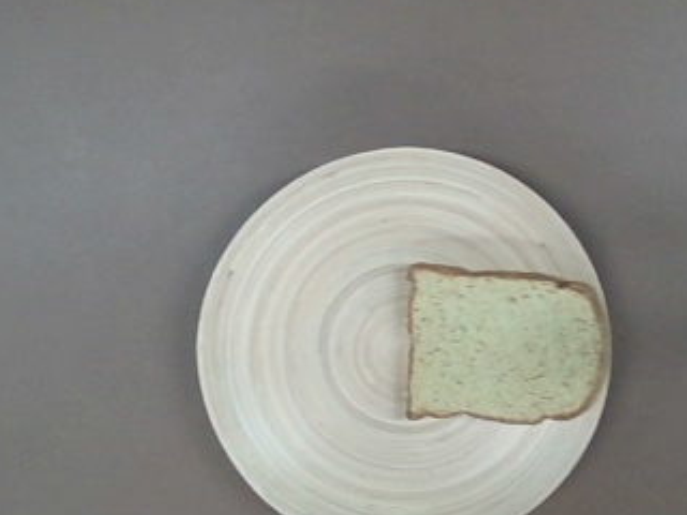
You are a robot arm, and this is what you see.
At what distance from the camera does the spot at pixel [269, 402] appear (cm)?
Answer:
63.5 centimeters
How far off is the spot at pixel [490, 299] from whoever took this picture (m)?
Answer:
0.596 meters
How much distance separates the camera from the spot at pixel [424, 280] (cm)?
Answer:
60.9 centimeters
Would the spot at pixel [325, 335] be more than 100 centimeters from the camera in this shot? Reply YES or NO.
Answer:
NO
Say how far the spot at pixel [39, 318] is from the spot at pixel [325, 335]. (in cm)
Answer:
21.9 centimeters
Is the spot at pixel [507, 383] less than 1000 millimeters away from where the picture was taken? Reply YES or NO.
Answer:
YES
